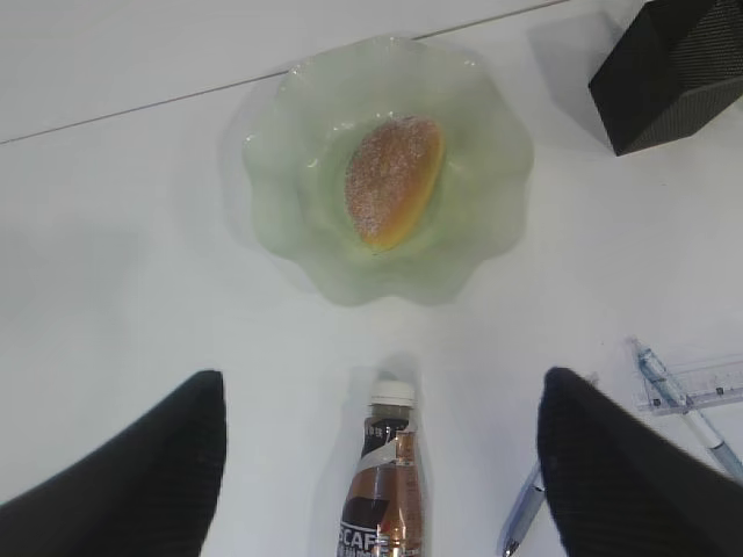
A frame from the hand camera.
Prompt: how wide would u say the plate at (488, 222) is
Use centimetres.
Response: 21.6 cm wide.

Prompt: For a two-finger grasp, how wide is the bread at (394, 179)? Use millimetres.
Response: I'd estimate 68 mm.

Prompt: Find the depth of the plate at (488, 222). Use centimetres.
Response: Its depth is about 45.0 cm.

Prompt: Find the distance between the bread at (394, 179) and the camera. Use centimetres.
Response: Depth: 41.3 cm.

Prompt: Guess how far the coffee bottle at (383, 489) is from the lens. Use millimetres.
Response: About 382 mm from the camera.

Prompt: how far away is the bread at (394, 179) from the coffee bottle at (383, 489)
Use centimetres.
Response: Roughly 21.3 cm.

